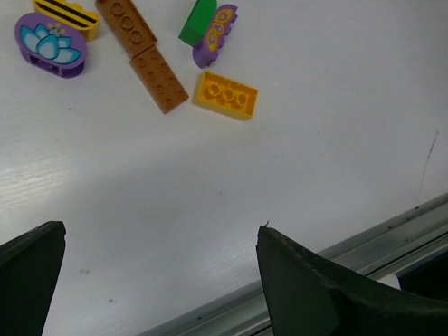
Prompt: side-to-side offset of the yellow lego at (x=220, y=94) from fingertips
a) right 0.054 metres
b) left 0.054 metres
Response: a

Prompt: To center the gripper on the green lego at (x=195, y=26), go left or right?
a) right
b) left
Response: a

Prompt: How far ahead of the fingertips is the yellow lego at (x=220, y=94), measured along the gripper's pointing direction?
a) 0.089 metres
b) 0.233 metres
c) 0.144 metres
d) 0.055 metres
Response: b

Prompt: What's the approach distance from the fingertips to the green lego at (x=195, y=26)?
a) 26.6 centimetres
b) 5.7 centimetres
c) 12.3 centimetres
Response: a

